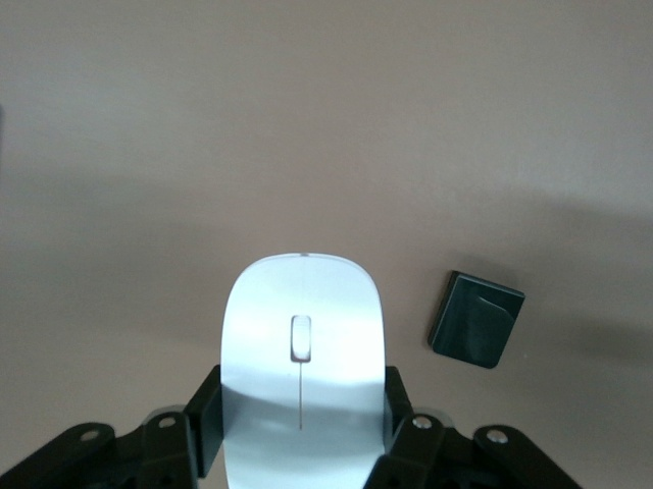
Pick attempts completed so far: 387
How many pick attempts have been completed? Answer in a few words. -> 387 pick attempts
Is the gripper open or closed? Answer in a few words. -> Closed around the mouse
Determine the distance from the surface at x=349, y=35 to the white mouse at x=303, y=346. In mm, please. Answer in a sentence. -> As the crow flies, the surface at x=349, y=35 to the white mouse at x=303, y=346 is 319 mm.
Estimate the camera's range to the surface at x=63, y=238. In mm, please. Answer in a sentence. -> Judging by eye, the surface at x=63, y=238 is 381 mm from the camera.
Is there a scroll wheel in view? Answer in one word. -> Yes
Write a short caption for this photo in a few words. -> White mouse between gripper fingers
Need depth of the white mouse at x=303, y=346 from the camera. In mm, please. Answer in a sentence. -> The camera is separated from the white mouse at x=303, y=346 by 137 mm.
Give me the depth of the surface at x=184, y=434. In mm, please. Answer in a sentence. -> The distance between the camera and the surface at x=184, y=434 comes out to 108 mm.
